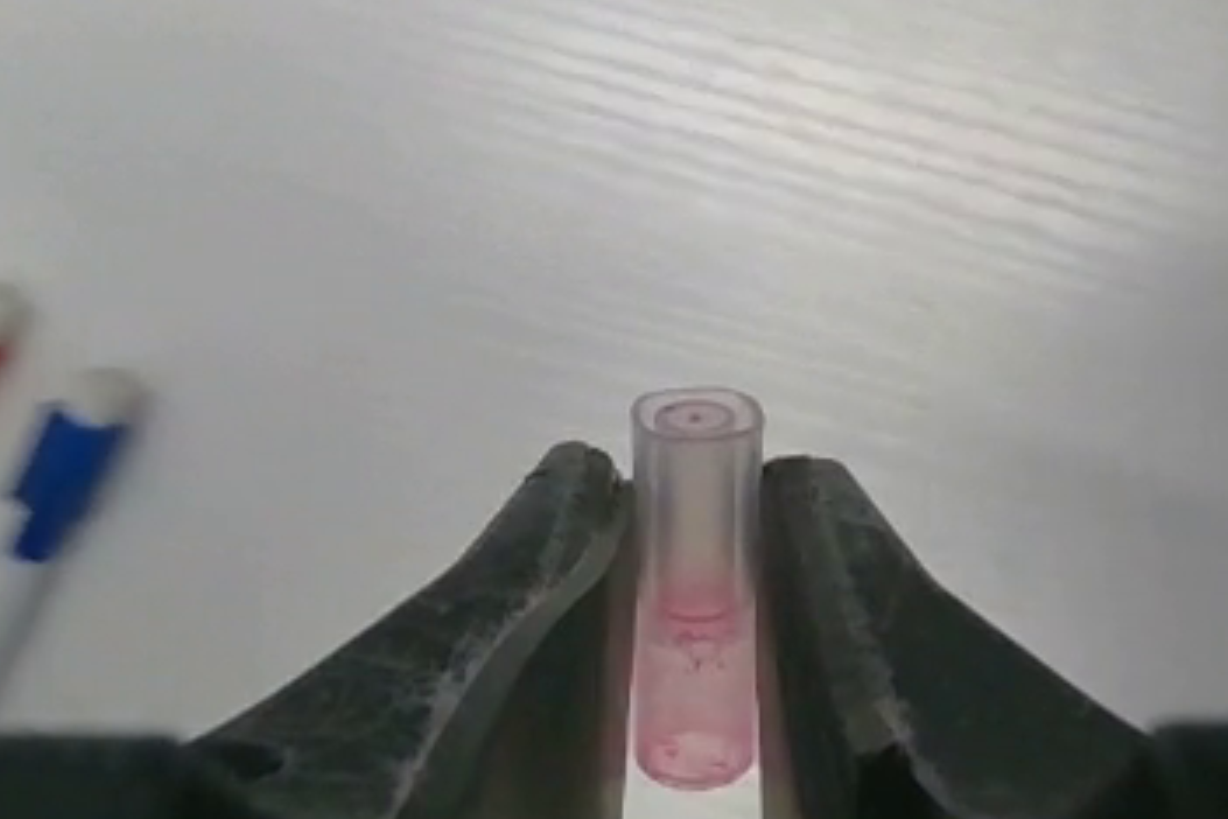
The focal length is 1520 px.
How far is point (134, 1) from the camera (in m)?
0.302
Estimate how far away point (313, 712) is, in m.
0.083
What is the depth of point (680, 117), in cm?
27.2
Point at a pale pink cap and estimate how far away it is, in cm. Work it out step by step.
Pixel: (697, 558)
Opposite edges: (694, 789), (698, 390)
Apparent span = √((698 - 694)² + (789 - 390)²) = 399 px
Real span ≈ 4.0 cm
Depth = focal length · real span / apparent span = 1520 · 4.0 / 399 = 15.2 cm
